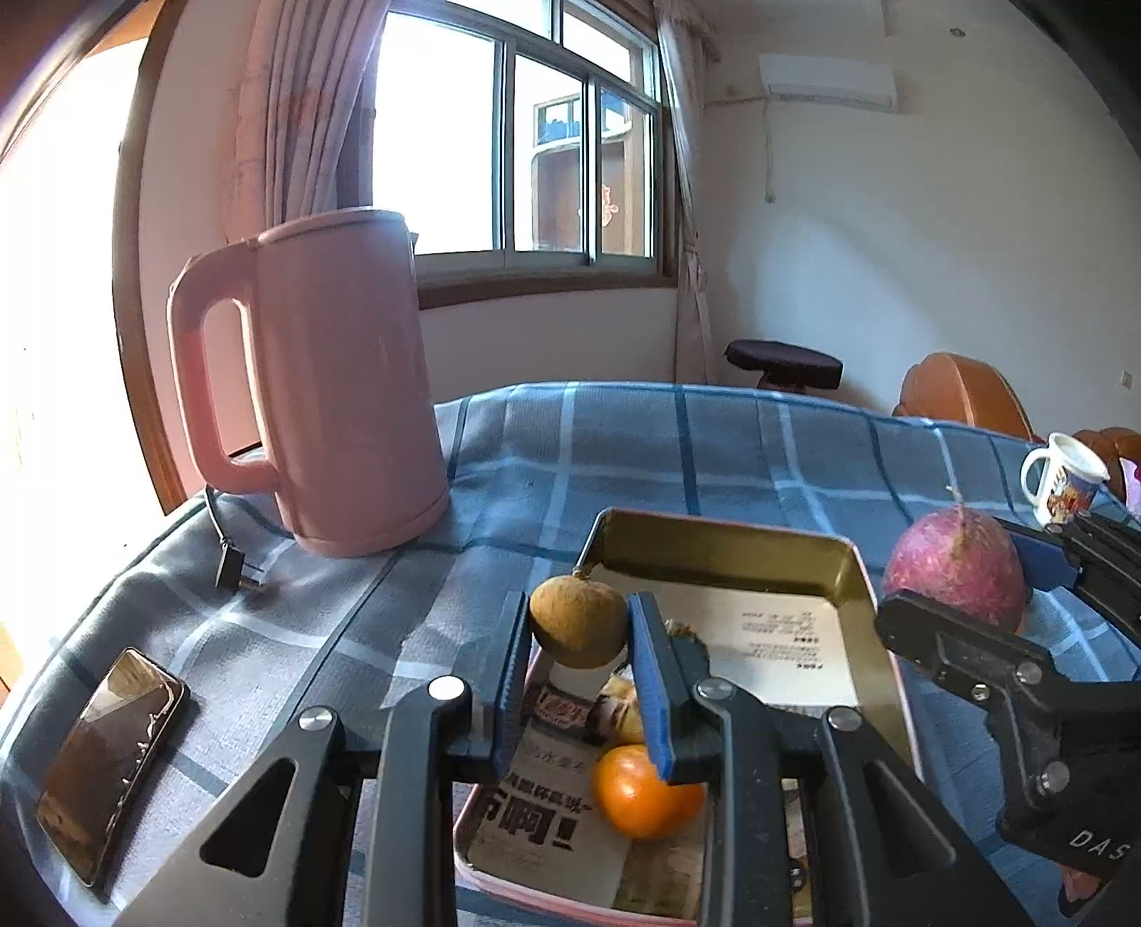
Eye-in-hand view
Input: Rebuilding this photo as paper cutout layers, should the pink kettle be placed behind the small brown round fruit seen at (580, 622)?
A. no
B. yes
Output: B. yes
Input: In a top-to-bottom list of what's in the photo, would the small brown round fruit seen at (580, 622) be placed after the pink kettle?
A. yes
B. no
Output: A. yes
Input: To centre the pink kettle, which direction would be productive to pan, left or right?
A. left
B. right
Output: A. left
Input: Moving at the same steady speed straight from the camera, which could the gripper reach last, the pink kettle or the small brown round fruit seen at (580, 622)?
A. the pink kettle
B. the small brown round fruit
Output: A. the pink kettle
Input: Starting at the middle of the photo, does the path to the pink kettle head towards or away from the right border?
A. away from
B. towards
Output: A. away from
